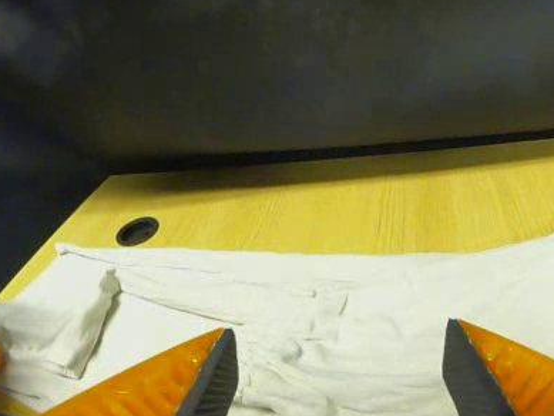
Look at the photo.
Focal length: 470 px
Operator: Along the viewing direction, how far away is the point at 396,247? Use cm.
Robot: 41.9 centimetres
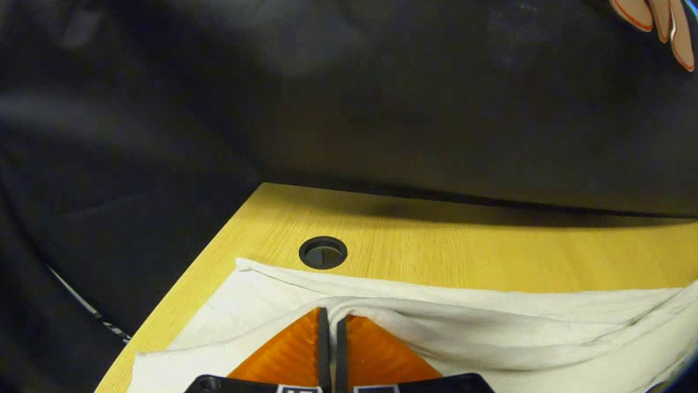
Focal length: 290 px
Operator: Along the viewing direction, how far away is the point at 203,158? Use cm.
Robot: 31.8 centimetres
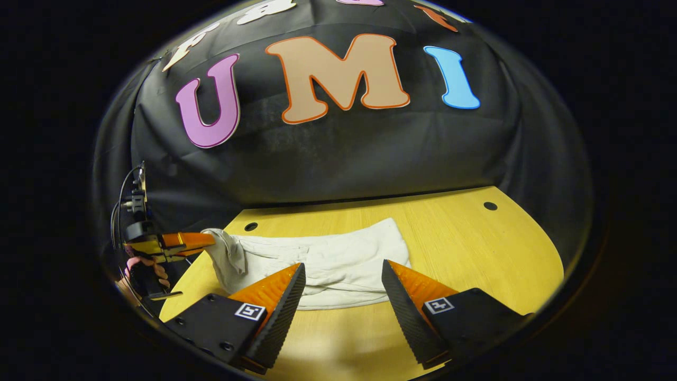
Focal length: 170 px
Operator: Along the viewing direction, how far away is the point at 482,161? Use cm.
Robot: 44.5 centimetres
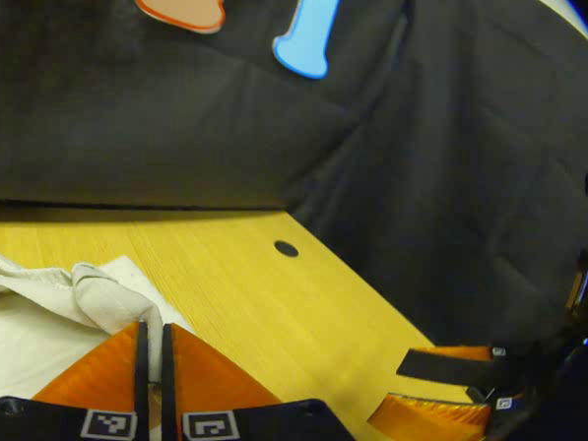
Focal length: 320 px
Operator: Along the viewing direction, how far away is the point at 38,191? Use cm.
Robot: 26.7 centimetres
